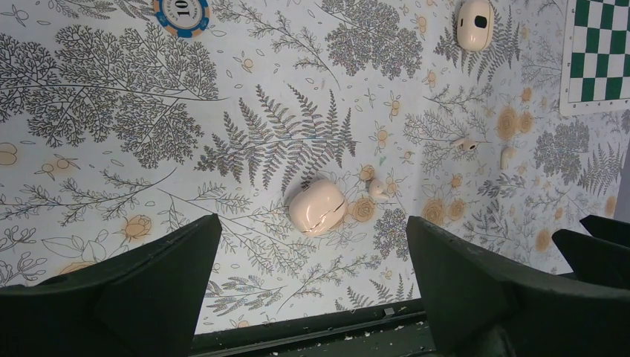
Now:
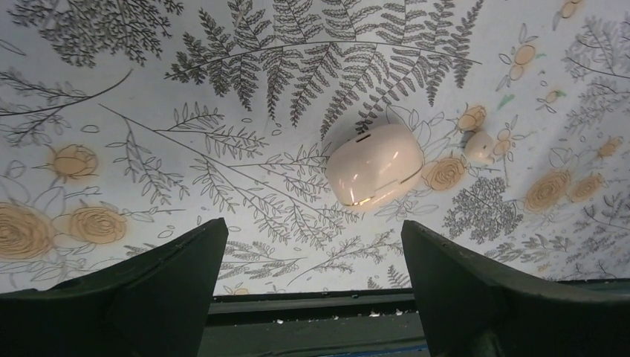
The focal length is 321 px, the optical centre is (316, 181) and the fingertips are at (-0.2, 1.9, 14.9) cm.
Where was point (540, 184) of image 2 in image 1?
[426, 209]
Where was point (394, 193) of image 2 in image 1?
[333, 219]
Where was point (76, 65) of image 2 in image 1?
[148, 168]
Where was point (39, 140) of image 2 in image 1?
[120, 214]
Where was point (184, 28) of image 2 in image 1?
[204, 143]
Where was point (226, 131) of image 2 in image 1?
[227, 196]
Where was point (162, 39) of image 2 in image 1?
[193, 150]
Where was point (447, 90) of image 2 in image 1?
[347, 158]
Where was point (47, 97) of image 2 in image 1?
[129, 187]
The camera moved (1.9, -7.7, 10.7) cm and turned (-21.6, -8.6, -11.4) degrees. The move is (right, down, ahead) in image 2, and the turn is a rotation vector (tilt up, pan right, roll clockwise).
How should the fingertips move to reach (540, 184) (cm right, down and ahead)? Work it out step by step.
In image 1: (426, 209)
Lens distortion: small
Corrected for the turn = (426, 209) rotated by (21.6, 8.6, 11.4) degrees = (491, 113)
Parallax in y = 113 - 184 = -71 px
Pixels from centre = 113 - 181 = -68 px
Depth = (focal length * move down - pixels from centre * move ahead) / parallax = (321 * (-7.7) - (-68) * 10.7) / (-71) = (-2471.7 - (-727.6)) / (-71) = -1744.1 / (-71) = 24.6 cm
Right of the camera: about 17.4 cm
Down from the camera: about 0.2 cm
From the fingertips = (right, down, depth) - fingertips = (17.4, 0.2, 24.6) - (-0.2, 1.9, 14.9) = (17.6, -1.7, 9.7) cm
Between the fingers? no
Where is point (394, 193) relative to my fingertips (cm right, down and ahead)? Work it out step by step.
In image 1: (333, 219)
Lens distortion: small
Corrected for the turn = (333, 219) rotated by (21.6, 8.6, 11.4) degrees = (388, 104)
Parallax in y = 104 - 193 = -89 px
Pixels from centre = 104 - 181 = -77 px
Depth = (focal length * move down - pixels from centre * move ahead) / parallax = (321 * (-7.7) - (-77) * 10.7) / (-89) = (-2471.7 - (-823.9)) / (-89) = -1647.8 / (-89) = 18.5 cm
Right of the camera = (x - centre x) * depth / focal length = (394 - 316) * 18.5 / 321 = 4.5 cm
Down from the camera = (y - centre y) * depth / focal length = (193 - 181) * 18.5 / 321 = 0.7 cm
From the fingertips = (right, down, depth) - fingertips = (4.5, 0.7, 18.5) - (-0.2, 1.9, 14.9) = (4.7, -1.2, 3.6) cm
Between the fingers? no
